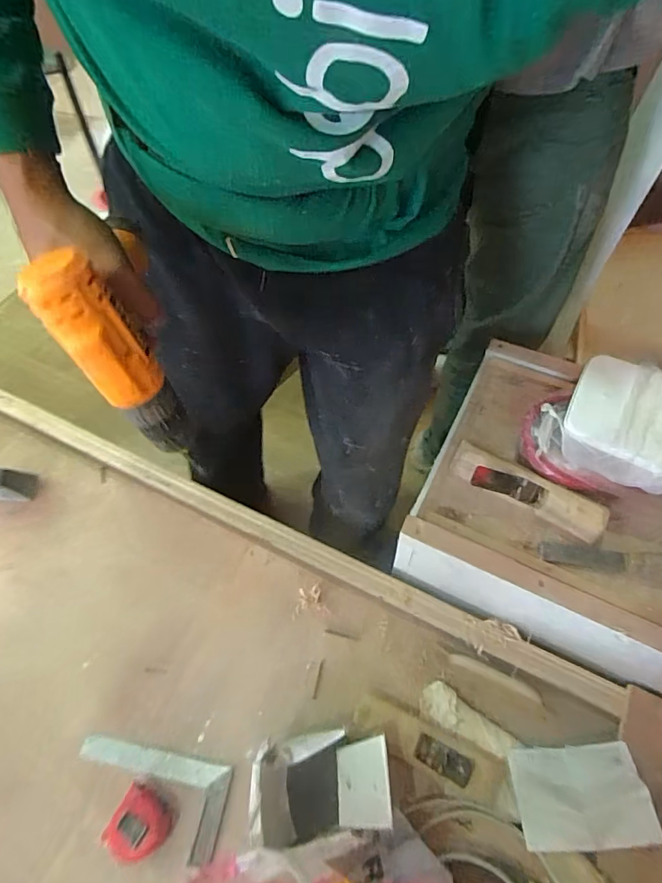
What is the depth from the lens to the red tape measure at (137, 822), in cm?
56.6
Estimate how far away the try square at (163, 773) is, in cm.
60.2
